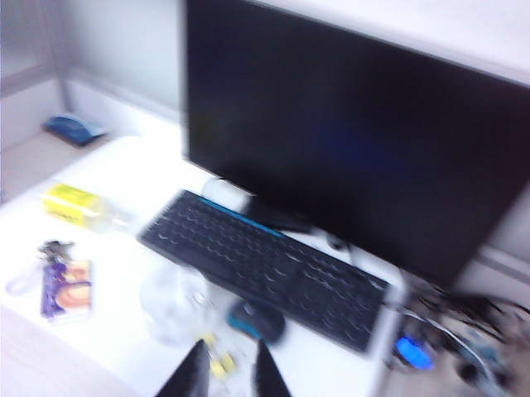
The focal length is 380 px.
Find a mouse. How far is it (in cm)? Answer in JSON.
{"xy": [254, 318], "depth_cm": 57.3}
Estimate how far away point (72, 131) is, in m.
0.95
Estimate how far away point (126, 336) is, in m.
0.56
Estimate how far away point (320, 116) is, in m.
0.54
